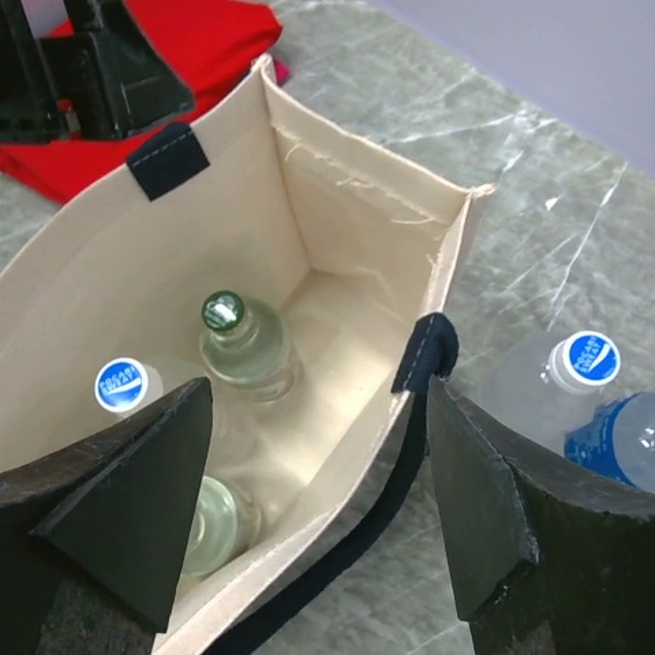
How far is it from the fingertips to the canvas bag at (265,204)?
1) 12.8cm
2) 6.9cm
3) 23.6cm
3
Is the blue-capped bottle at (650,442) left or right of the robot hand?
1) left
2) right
2
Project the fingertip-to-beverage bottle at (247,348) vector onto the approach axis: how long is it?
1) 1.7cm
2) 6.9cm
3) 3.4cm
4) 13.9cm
4
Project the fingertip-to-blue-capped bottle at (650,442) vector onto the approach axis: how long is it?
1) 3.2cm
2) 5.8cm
2
